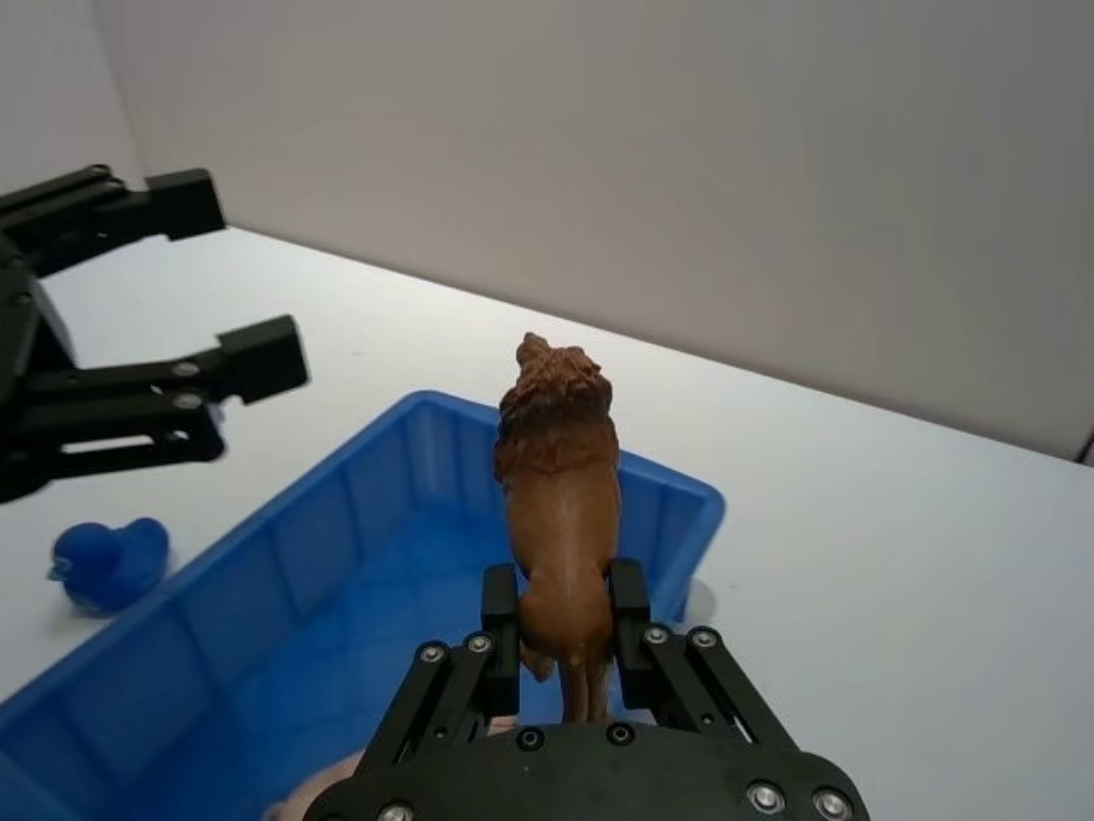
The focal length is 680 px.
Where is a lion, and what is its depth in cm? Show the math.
Pixel: (556, 459)
Opposite edges: (556, 346), (556, 666)
Size in pixels = 666 - 346 = 320 px
Actual size ≈ 7.9 cm
Depth = focal length * actual size / size in pixels = 680 * 7.9 / 320 = 16.8 cm
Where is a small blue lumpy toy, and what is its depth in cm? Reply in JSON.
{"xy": [108, 561], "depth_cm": 31.6}
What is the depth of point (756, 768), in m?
0.104
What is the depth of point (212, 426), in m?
0.153
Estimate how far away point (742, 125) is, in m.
0.447
